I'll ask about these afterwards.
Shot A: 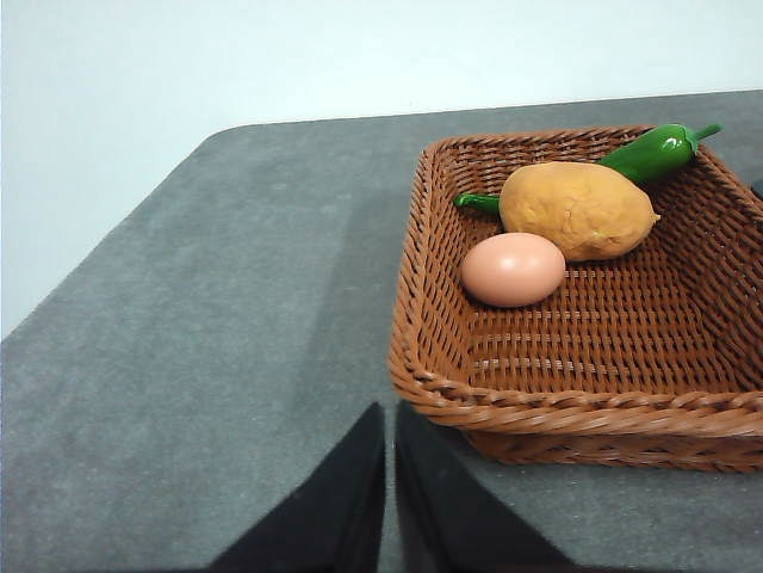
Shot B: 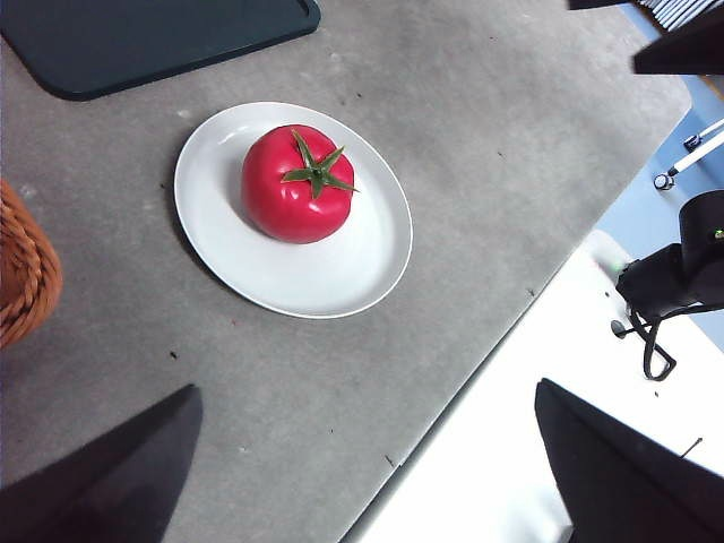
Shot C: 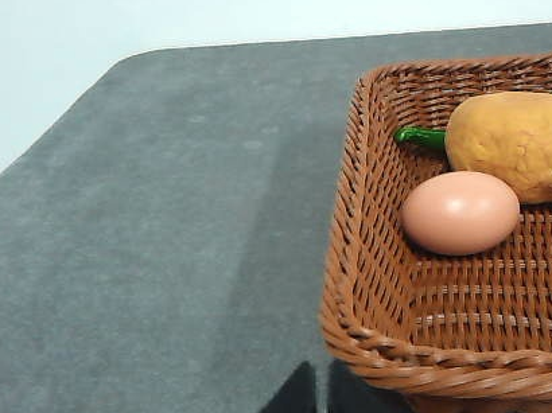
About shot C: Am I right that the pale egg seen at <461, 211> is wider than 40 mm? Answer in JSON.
{"estimate": true}
